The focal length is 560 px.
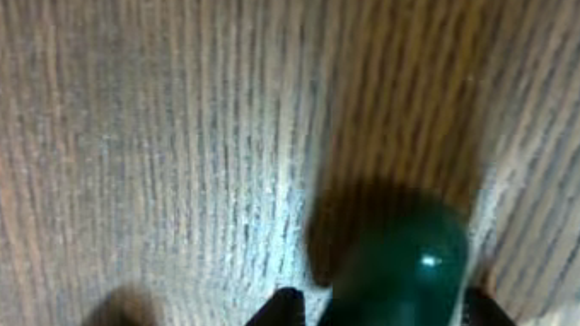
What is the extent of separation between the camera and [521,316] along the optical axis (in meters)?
0.093

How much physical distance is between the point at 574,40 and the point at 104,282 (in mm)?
102

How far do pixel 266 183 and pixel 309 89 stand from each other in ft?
0.067

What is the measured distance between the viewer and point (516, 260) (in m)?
0.086

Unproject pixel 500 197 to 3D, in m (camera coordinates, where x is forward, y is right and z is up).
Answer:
(0.081, 0.032, -0.005)

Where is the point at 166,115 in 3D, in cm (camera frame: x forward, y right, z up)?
(9.3, -1.9, 0.8)

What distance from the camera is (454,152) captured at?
0.079 m

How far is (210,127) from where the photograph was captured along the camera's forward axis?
3.60 inches

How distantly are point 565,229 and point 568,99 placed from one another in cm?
2.3

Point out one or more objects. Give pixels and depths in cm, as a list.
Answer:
- green screwdriver (391, 294): 8.6 cm

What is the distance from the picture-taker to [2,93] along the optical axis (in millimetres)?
103

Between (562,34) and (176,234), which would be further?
(176,234)

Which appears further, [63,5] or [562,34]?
[63,5]

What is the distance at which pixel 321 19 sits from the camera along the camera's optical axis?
7.5cm

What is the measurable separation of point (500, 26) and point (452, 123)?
16mm

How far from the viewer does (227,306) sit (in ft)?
0.380

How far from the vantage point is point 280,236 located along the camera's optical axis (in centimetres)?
10.0
